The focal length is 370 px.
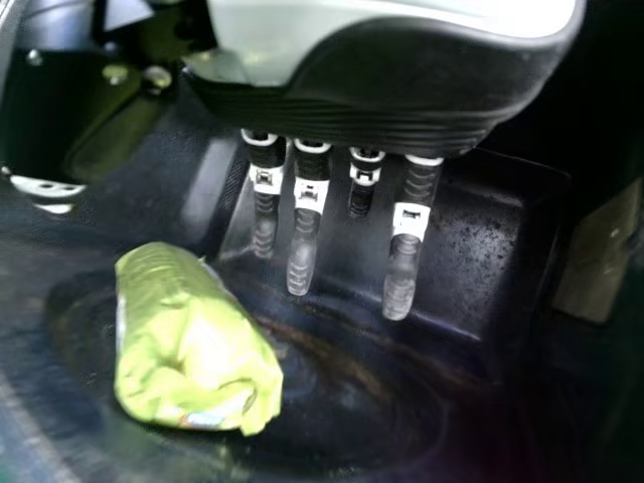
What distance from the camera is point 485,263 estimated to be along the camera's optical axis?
305 mm

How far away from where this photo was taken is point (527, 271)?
0.289 metres

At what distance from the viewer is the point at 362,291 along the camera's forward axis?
0.334 m

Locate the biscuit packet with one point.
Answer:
(192, 352)

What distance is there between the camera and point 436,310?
0.311m

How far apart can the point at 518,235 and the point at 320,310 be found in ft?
0.598

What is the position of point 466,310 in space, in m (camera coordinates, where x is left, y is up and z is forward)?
(-0.097, -0.062, 0.303)

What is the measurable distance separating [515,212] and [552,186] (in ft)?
0.127

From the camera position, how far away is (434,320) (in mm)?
310

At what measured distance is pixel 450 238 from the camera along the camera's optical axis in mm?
318

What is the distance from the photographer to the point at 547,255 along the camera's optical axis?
28.5 centimetres

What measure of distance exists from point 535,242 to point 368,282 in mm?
149

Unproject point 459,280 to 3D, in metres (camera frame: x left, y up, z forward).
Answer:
(-0.092, -0.037, 0.309)

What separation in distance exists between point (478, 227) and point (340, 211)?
127 millimetres

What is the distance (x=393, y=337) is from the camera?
30.1cm
